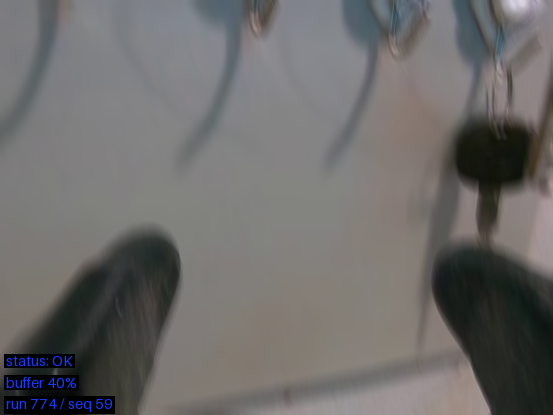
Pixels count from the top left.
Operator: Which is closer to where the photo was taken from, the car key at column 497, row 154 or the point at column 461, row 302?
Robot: It's the point at column 461, row 302.
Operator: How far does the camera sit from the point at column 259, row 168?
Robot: 16.0 cm from the camera.
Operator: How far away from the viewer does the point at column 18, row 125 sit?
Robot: It's about 12.8 cm away.
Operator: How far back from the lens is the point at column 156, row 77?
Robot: 13.9 cm, roughly.
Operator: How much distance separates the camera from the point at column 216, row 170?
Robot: 15.4 cm.
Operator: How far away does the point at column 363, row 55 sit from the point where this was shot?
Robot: Its depth is about 16.6 cm.
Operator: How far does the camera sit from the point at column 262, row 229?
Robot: It's 16.6 cm away.
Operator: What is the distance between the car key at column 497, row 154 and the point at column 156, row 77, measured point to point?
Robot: I'd say 16.0 cm.
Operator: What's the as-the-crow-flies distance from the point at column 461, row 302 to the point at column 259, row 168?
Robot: That's roughly 9.2 cm.
